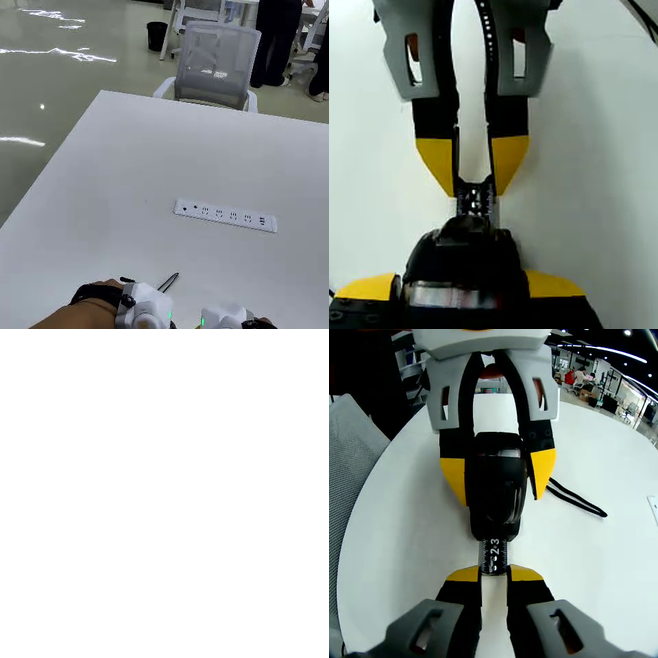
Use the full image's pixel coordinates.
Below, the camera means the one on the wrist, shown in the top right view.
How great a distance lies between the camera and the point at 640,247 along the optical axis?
6.35 inches

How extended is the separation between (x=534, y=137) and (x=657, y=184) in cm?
11.1

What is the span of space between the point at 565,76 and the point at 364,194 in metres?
0.208

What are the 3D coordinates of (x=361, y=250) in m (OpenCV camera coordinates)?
(-0.091, 0.061, 0.160)

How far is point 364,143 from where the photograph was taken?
0.661 ft

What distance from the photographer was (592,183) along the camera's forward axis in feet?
0.607

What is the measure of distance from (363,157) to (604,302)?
210 mm

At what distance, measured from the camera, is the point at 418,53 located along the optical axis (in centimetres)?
12.2

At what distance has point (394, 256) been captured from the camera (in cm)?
15.9

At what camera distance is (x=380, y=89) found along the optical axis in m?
0.231

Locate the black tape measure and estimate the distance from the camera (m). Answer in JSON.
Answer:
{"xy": [459, 319], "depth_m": 0.074}

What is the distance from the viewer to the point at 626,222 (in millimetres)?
170

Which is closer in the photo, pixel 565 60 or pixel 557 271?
pixel 557 271

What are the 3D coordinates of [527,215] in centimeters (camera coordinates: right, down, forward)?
(2.3, 3.4, 17.4)

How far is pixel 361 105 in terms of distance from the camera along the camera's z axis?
222mm

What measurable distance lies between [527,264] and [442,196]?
74 millimetres

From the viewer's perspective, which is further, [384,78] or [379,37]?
[379,37]

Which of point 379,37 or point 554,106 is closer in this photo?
point 554,106
